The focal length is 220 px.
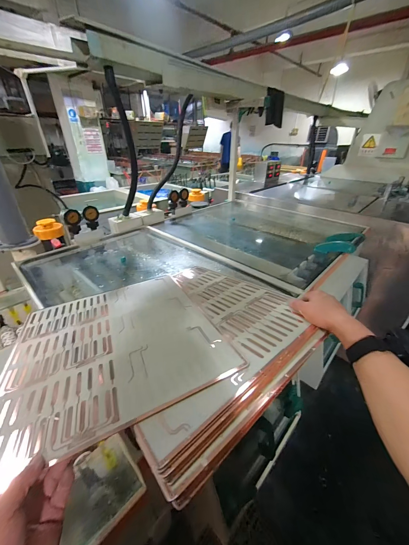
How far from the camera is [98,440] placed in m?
0.313

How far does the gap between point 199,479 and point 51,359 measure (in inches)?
15.04

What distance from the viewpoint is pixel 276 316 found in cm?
50.3

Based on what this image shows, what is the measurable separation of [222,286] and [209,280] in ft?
0.227

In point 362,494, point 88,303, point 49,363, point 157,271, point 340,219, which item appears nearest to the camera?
point 49,363

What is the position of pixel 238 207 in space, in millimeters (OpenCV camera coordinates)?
(284, -547, 1881)

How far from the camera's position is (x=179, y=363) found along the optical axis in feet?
1.370

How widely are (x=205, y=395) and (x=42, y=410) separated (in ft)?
0.875

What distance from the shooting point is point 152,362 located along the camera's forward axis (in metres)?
0.426

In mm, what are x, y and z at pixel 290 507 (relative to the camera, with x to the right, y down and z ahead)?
(440, 1194, 1133)

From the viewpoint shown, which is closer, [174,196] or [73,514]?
[73,514]

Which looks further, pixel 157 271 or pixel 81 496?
pixel 157 271

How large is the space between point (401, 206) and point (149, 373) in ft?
7.341

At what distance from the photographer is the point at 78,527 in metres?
0.400

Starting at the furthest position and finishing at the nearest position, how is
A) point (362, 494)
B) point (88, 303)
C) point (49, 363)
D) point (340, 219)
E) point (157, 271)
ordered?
1. point (340, 219)
2. point (362, 494)
3. point (157, 271)
4. point (88, 303)
5. point (49, 363)

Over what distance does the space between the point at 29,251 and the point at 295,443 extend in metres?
1.723

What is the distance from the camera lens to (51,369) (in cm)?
44.5

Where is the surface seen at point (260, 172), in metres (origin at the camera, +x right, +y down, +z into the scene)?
(0.571, -1.015, 2.259)

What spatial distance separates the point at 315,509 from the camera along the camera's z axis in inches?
43.40

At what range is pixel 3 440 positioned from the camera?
1.076 feet

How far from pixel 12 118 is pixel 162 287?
1.852 m

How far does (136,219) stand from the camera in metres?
1.287

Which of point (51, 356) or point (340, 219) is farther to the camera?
point (340, 219)
